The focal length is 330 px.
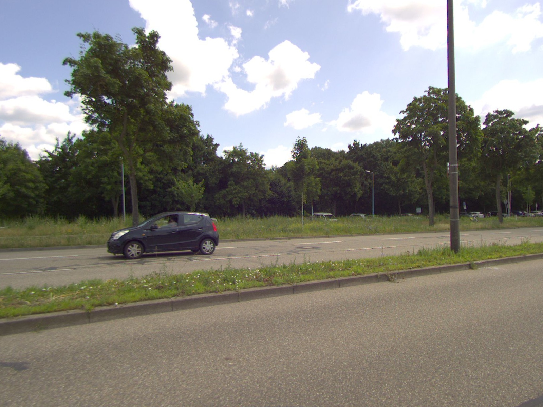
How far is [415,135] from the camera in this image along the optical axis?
3049 cm

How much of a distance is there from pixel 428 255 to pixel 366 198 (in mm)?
50722

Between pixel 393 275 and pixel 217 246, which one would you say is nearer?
pixel 393 275

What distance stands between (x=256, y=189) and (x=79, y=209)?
2212 centimetres

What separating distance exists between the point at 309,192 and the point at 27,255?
84.7 ft

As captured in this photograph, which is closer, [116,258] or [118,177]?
[116,258]

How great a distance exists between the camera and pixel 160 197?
121 ft

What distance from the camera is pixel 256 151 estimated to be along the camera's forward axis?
40334 millimetres

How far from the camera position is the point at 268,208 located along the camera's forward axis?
50740 millimetres

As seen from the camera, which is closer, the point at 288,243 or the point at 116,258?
the point at 116,258

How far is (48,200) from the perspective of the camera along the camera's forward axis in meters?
37.2

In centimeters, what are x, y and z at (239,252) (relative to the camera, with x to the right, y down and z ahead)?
(-112, 164, 1171)

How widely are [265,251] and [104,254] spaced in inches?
215

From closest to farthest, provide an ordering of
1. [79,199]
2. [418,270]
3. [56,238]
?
[418,270], [56,238], [79,199]

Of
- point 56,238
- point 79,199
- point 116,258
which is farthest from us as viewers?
point 79,199

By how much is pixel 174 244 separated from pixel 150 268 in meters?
2.73

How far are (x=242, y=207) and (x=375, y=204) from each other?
30.9 m

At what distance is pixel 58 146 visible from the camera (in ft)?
120

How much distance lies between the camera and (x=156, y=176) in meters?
36.6

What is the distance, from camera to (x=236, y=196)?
128 ft

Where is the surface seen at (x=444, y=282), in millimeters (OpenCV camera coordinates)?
(3420, 1501, 6509)

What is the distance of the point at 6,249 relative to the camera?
44.0ft

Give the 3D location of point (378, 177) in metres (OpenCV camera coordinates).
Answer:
(18.03, -4.20, 55.85)
